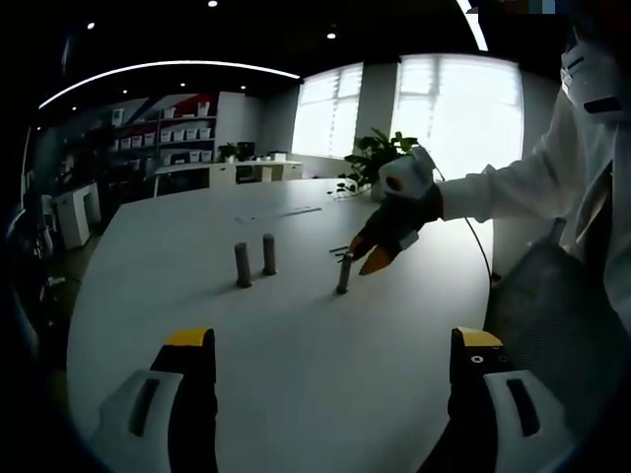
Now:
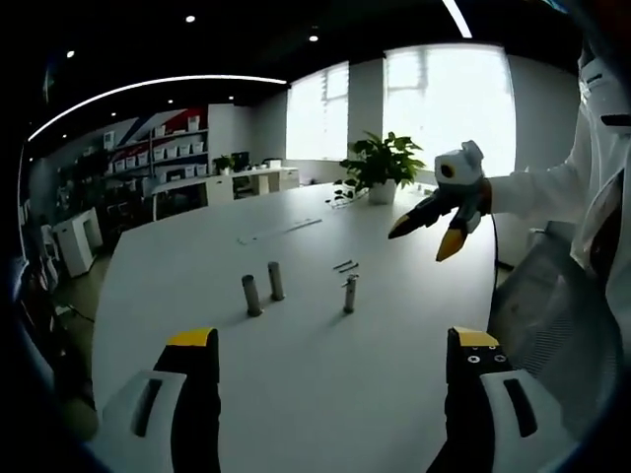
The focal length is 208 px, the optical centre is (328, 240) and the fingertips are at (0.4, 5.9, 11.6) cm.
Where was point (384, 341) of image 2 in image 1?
[377, 324]
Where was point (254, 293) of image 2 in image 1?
[246, 266]
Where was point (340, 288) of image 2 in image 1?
[335, 269]
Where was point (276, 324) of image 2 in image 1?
[267, 297]
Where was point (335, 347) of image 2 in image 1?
[325, 325]
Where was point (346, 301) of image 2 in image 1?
[340, 281]
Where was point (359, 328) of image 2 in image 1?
[352, 308]
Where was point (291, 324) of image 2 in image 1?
[282, 299]
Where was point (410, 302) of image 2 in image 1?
[406, 289]
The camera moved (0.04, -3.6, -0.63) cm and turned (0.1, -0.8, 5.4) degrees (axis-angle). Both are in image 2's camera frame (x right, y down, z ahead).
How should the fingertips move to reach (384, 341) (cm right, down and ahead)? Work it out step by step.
Same point in image 1: (377, 324)
Lens distortion: too large to triangulate
Estimated depth ≈ 25.7 cm
Right of the camera ≈ 7.7 cm
Down from the camera ≈ 14.1 cm
From the fingertips = (right, down, depth) - fingertips = (7.7, 14.1, 25.7) - (0.4, 5.9, 11.6) = (7.3, 8.2, 14.1) cm
Would closing now pinch that exact spot? no
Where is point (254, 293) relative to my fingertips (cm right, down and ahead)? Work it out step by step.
Same point in image 1: (246, 266)
Lens distortion: too large to triangulate
Estimated depth ≈ 28.7 cm
Right of the camera ≈ -11.0 cm
Down from the camera ≈ 8.0 cm
From the fingertips = (right, down, depth) - fingertips = (-11.0, 8.0, 28.7) - (0.4, 5.9, 11.6) = (-11.4, 2.1, 17.1) cm
Would closing now pinch that exact spot? no
